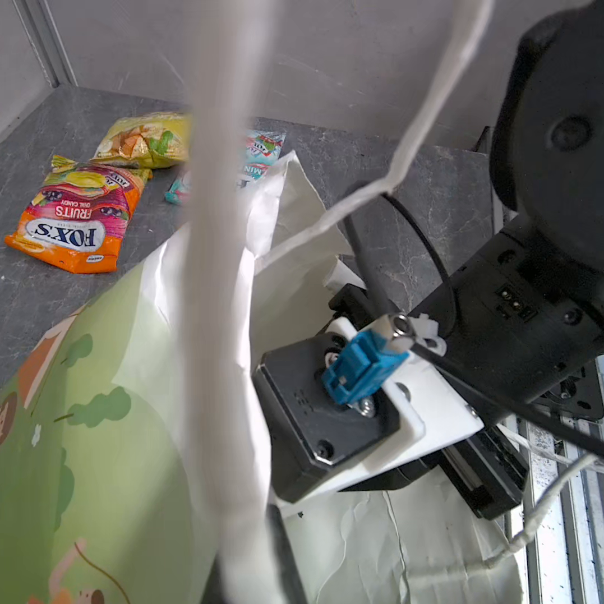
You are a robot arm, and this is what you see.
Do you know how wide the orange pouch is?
About 4.6 inches
